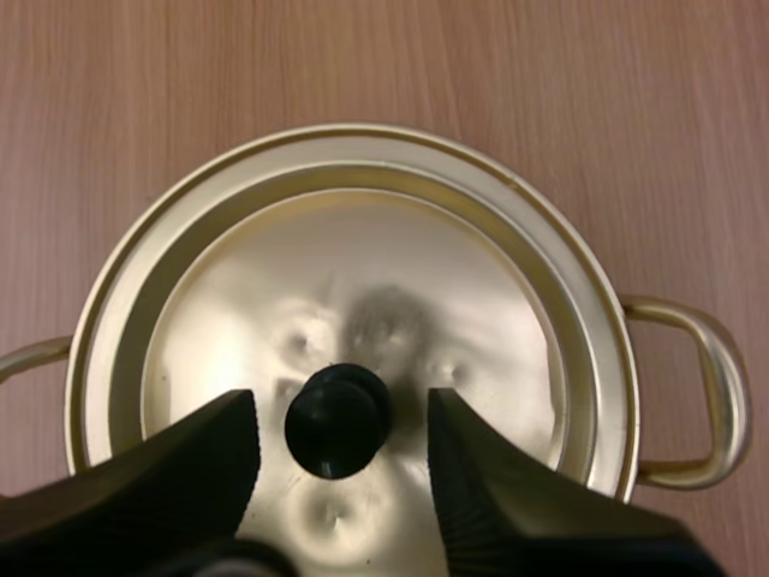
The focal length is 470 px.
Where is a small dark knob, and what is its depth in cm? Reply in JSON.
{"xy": [340, 415], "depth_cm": 10.8}
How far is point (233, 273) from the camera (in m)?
0.148
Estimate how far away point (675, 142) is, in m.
0.213
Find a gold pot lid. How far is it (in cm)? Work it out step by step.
Position in the image: (382, 249)
Edge pixels: (73, 351), (629, 351)
Apparent size = 629 − 73 = 556 px
Real size ≈ 16.5 cm
Depth = focal length × real size ÷ apparent size = 470 × 16.5 ÷ 556 = 13.9 cm
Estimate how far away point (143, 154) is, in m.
0.225
